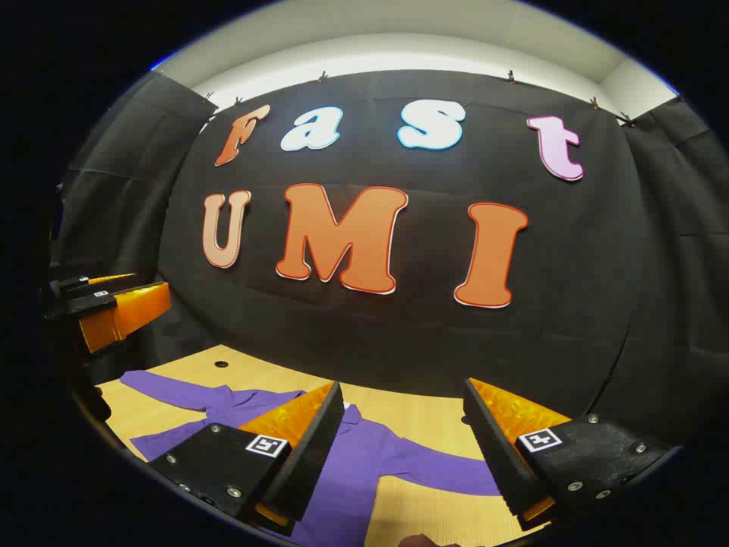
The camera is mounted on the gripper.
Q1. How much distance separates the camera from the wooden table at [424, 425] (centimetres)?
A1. 50.6 centimetres

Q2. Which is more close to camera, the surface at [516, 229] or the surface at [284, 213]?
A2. The surface at [516, 229]

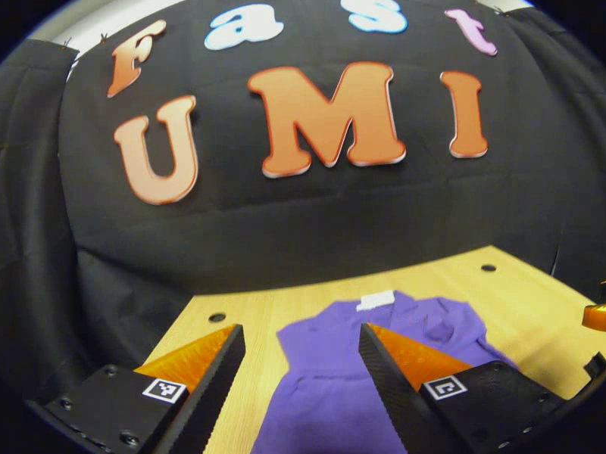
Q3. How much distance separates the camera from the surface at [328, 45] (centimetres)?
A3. 47.8 centimetres

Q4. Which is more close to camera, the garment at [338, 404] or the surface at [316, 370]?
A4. The garment at [338, 404]

